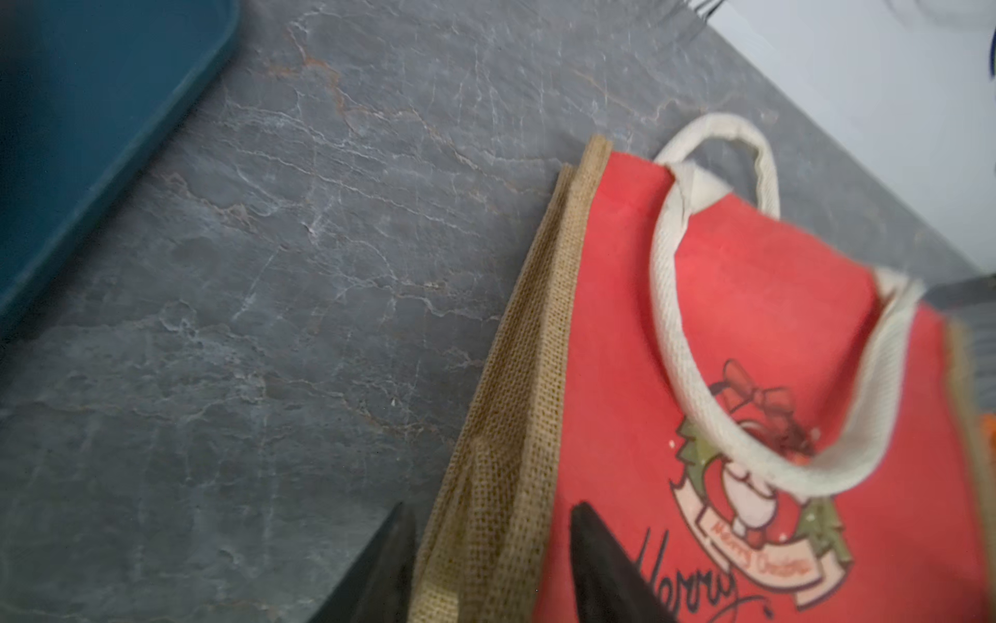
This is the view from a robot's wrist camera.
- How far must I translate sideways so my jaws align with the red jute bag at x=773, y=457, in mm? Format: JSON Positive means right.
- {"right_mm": 133}
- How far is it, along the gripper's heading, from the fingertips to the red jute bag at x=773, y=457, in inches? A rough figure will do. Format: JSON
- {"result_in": 2}
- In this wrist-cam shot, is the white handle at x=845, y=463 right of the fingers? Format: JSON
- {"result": true}
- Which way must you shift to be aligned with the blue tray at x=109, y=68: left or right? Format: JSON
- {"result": "left"}
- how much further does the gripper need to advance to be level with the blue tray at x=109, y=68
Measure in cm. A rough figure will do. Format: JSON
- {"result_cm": 10}
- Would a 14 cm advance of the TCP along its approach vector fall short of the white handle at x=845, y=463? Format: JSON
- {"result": false}
